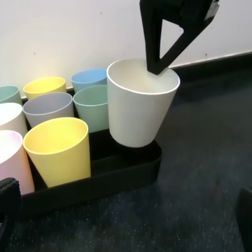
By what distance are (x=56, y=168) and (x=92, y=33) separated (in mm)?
299

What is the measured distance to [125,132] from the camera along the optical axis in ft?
0.821

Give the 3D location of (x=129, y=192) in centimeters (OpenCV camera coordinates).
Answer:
(0.5, 8.5, 29.0)

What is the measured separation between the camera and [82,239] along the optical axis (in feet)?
0.788

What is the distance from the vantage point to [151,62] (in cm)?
24.6

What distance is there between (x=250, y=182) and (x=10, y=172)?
0.286m

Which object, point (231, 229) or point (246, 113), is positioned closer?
point (231, 229)

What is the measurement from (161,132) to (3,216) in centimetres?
32.4

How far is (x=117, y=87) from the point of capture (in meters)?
0.219

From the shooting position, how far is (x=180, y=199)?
0.276 metres

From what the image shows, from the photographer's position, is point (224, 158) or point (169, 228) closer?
point (169, 228)

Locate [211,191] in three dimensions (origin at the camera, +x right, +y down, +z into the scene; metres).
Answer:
(0.105, 0.080, 0.282)

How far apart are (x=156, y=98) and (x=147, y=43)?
61 millimetres

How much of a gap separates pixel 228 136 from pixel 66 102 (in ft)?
0.879

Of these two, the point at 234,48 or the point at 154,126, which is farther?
the point at 234,48

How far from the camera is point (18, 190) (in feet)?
0.345

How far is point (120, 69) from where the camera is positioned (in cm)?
25.6

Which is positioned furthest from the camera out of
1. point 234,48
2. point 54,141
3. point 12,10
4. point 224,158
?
point 234,48

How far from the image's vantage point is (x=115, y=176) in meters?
0.269

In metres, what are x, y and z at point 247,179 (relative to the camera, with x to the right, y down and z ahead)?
(0.154, 0.068, 0.294)

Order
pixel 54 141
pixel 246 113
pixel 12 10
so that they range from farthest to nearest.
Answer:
pixel 246 113
pixel 12 10
pixel 54 141

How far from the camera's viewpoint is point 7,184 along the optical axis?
0.095m

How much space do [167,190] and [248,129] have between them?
0.631 ft
